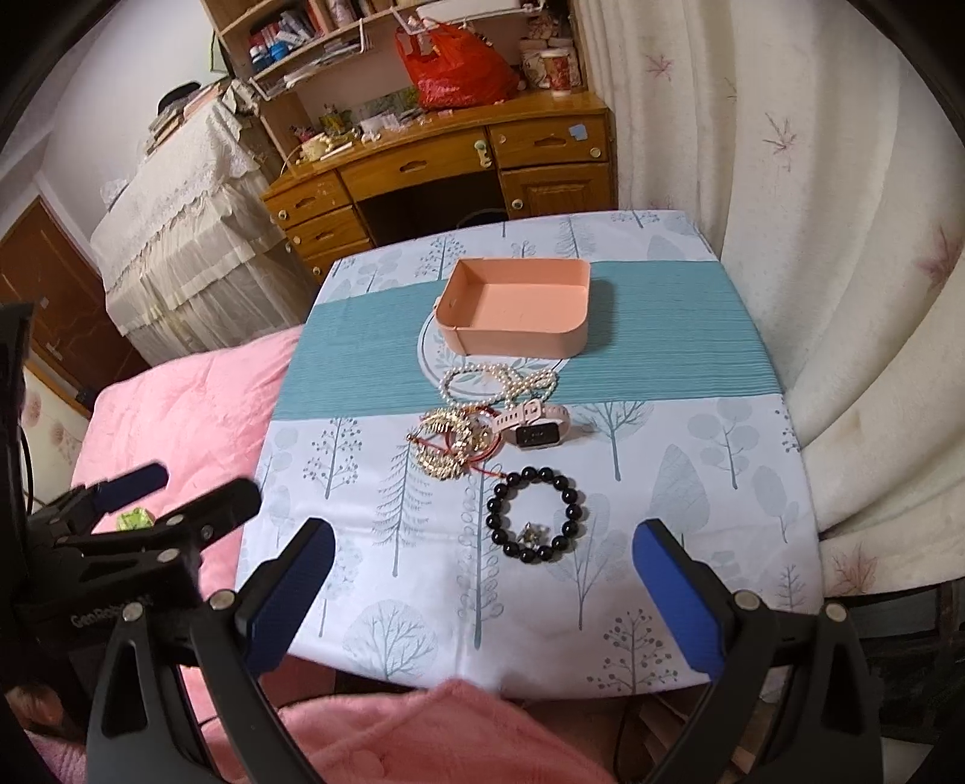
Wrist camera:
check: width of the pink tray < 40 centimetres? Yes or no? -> Yes
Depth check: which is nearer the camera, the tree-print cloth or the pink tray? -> The tree-print cloth
